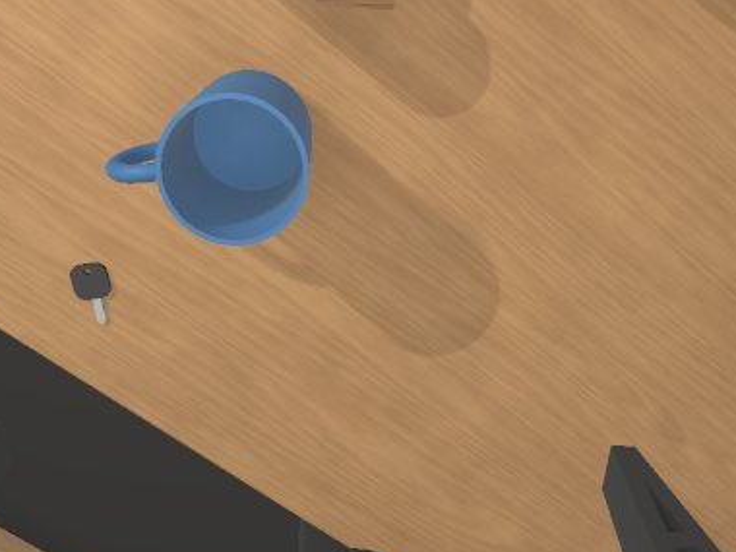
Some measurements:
Input: Fingertips: closer than 0.9 metres to the spot at (368, 134)?
Output: Yes
Input: How much more forward travel do the fingers need to be level with the mug in m?
Output: 0.393 metres
Input: Along the tool's pointing axis, how far past the tip is the key in m?
Output: 0.377 metres
Input: From the tips of the fingers, how far forward along the approach axis is the spot at (93, 153) in m?
Output: 0.391 metres
Input: Left/right offset of the spot at (82, 130) with respect to the end effector in m?
Output: Left 0.173 metres
